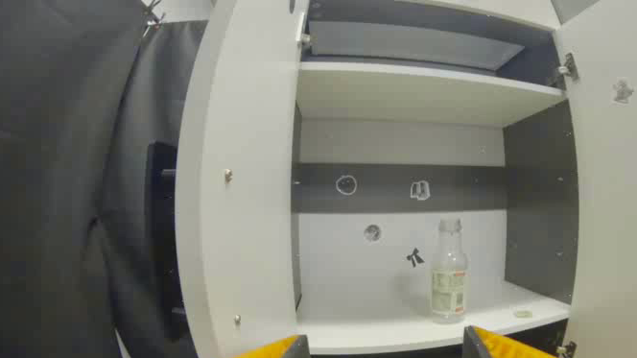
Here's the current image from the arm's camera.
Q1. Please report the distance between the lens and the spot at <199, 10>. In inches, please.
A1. Close to 83.1 in.

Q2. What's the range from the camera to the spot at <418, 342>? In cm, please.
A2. I'd say 37.0 cm.

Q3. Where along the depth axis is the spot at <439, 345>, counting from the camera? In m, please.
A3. The depth is 0.368 m.

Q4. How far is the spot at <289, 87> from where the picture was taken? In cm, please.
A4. 37.2 cm, roughly.

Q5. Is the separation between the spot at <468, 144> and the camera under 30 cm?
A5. No.

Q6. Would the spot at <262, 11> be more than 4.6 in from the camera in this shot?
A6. Yes.

